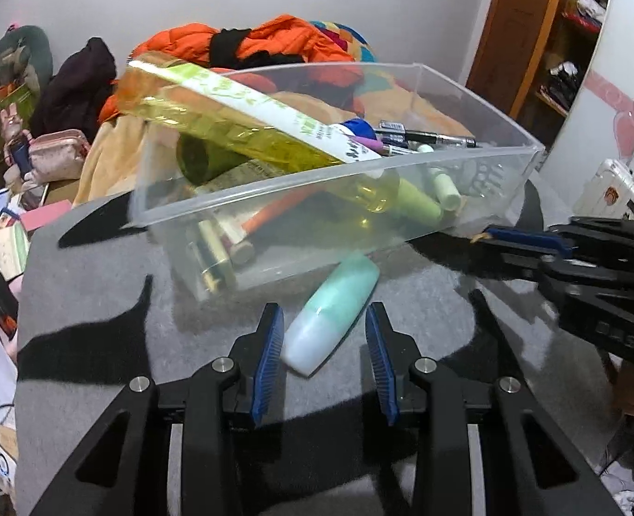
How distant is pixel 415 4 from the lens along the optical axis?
4.272 ft

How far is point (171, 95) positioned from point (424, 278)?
0.591 feet

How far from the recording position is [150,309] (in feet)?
0.462

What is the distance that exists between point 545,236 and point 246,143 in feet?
0.556

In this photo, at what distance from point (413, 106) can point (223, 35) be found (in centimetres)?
53.2

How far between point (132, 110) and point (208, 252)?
0.092 m

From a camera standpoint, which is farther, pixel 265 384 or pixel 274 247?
pixel 274 247

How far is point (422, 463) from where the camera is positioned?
5.0 centimetres

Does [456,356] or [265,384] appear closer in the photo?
[265,384]

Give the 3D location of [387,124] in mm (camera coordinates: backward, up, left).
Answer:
(-269, 139, -73)

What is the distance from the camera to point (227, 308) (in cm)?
15.0

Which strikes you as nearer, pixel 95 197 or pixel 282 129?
pixel 282 129

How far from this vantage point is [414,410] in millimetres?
65

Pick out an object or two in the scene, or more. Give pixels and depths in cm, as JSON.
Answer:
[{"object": "blanket", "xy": [94, 311], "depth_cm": 13.5}]

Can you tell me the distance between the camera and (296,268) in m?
0.161

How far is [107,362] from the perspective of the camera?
0.389ft

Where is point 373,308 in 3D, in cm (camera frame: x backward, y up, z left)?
(-11.3, -2.1, -2.3)

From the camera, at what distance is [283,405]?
124 millimetres
